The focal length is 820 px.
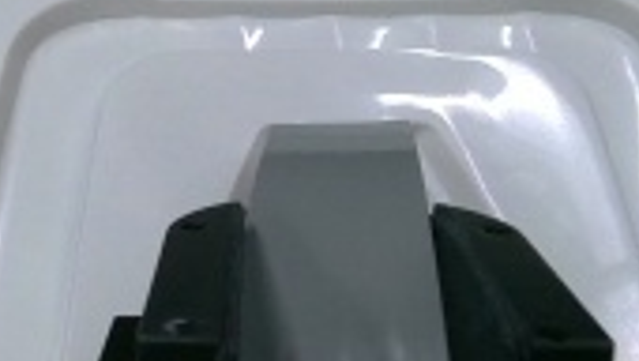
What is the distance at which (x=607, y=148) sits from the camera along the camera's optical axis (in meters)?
0.170

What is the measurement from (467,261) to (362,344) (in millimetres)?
15

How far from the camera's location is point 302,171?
0.113 meters

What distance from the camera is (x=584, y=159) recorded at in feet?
0.552

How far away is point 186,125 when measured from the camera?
0.168 m

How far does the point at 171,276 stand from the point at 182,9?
10.6 centimetres

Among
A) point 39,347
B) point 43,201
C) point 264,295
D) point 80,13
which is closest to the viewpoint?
point 264,295

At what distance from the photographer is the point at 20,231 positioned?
14.9 centimetres

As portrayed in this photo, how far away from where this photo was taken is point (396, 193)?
0.107m

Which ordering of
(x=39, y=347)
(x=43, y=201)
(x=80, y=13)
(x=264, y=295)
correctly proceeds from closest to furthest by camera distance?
(x=264, y=295)
(x=39, y=347)
(x=43, y=201)
(x=80, y=13)

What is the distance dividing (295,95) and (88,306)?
0.063 metres

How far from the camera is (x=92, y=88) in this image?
0.558 feet

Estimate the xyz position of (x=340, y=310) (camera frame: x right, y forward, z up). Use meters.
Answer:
(0.002, 0.091, -0.014)

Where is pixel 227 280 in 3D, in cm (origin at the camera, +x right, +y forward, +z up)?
(-1.0, 8.4, -1.0)

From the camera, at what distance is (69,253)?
0.482ft

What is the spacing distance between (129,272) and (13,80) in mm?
51

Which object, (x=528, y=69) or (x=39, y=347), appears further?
(x=528, y=69)

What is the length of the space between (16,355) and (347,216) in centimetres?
6.4

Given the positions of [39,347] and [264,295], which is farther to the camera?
[39,347]

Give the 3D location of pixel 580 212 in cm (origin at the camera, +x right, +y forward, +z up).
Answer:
(4.9, 16.0, -0.6)

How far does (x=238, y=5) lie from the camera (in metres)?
0.179
